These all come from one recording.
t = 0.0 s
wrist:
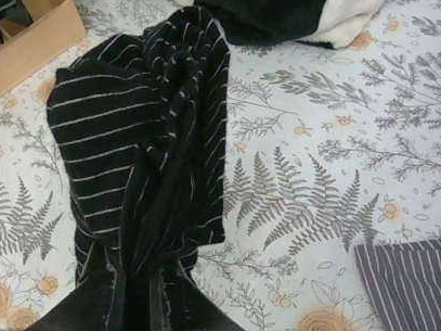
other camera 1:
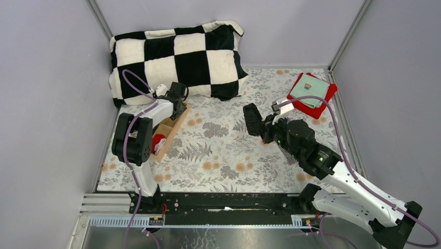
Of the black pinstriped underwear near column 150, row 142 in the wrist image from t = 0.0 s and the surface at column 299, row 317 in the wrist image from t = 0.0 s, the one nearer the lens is the black pinstriped underwear near column 150, row 142 in the wrist image from t = 0.0 s.
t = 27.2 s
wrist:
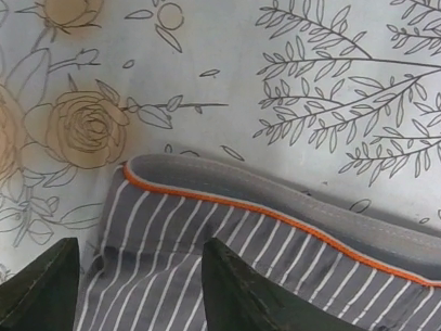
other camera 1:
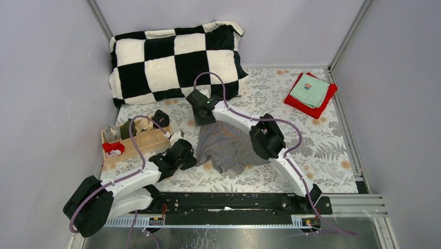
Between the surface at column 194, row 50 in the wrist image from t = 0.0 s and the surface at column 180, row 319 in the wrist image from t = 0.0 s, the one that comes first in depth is the surface at column 180, row 319 in the wrist image from t = 0.0 s.
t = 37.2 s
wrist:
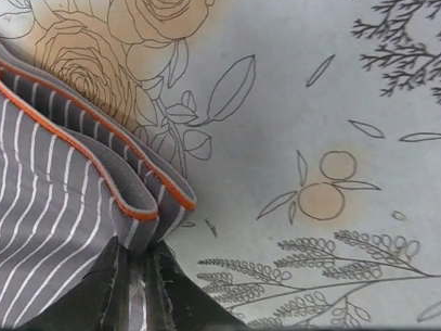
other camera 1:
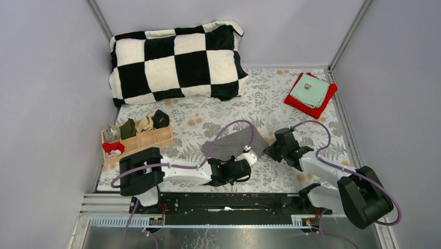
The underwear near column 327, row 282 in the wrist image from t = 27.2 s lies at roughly 6.6 in from the camera.
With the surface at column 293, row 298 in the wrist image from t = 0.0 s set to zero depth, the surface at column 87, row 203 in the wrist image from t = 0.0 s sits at -10.6 in.
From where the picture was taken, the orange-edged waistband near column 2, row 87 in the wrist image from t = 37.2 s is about 5.7 in away.
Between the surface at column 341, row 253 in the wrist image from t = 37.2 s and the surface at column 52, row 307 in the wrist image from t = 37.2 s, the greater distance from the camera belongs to the surface at column 341, row 253 in the wrist image from t = 37.2 s.
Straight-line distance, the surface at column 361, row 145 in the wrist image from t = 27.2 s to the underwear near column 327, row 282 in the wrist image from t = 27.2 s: 1.9 in.
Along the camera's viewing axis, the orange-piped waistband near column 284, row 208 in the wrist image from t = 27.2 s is 6.3 in out.
